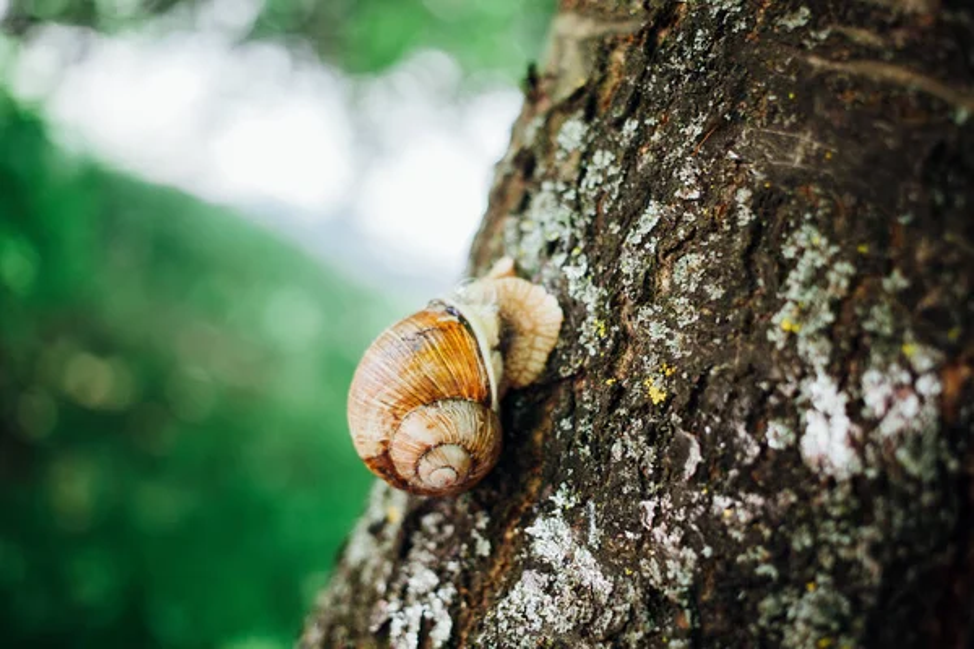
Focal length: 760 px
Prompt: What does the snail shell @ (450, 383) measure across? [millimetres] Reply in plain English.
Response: About 32 millimetres across.

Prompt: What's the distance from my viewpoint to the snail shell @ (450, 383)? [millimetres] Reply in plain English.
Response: Roughly 151 millimetres.

